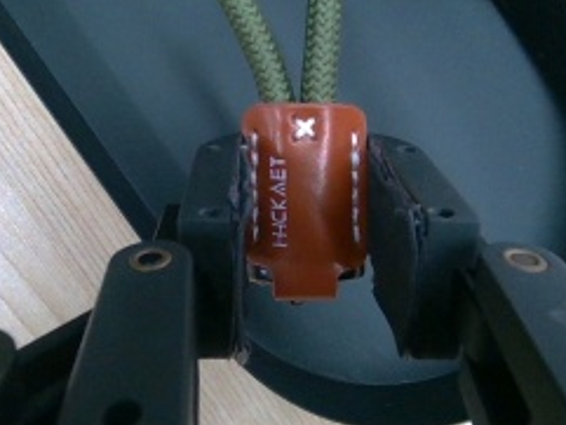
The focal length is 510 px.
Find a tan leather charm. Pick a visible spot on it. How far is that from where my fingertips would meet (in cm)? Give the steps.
Where the fingertips would meet: pixel (302, 186), depth: about 11.2 cm
Tan leather charm: pixel (301, 137), depth: about 9.4 cm
Ahead = object depth - fingertip depth = 9.4 - 11.2 = -1.8 cm
Right of the fingertips: about -0.2 cm
Down from the fingertips: about -1.0 cm
Straight-line distance = sqrt(ahead^2 + right^2 + down^2) = sqrt((-1.8)^2 + (-0.2)^2 + (-1.0)^2) = 2.1 cm
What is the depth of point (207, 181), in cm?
8.6
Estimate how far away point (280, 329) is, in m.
0.182
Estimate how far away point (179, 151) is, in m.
0.183
